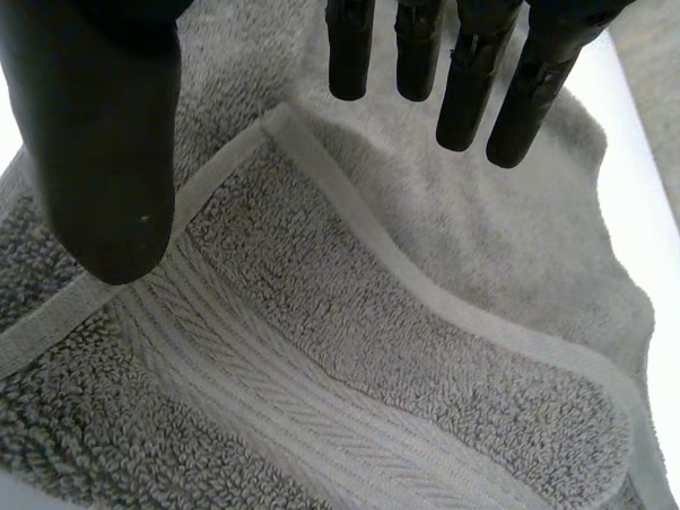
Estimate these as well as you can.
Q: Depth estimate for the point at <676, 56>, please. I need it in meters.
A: It's roughly 0.692 meters from the lens.
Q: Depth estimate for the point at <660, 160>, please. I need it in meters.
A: It's roughly 0.654 meters from the lens.
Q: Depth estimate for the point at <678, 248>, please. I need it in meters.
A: It's roughly 0.573 meters from the lens.
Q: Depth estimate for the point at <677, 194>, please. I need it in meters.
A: It's roughly 0.622 meters from the lens.
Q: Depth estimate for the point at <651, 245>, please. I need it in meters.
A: It's roughly 0.501 meters from the lens.
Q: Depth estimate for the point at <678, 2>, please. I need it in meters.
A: It's roughly 0.721 meters from the lens.
